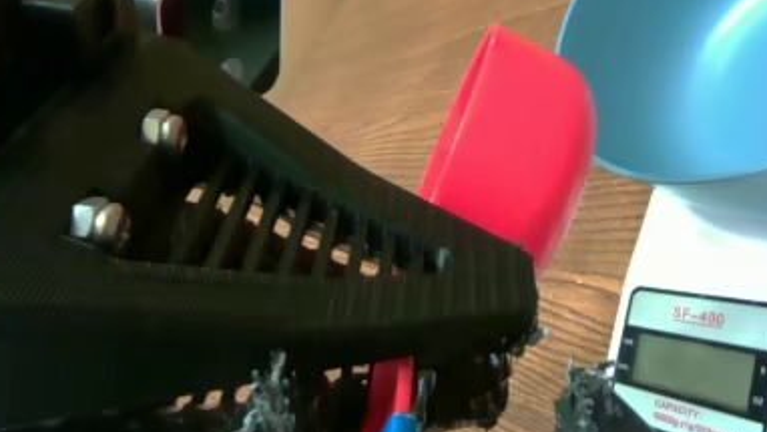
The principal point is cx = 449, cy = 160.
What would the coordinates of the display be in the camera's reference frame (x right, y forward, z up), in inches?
[3.6, 9.8, -3.1]
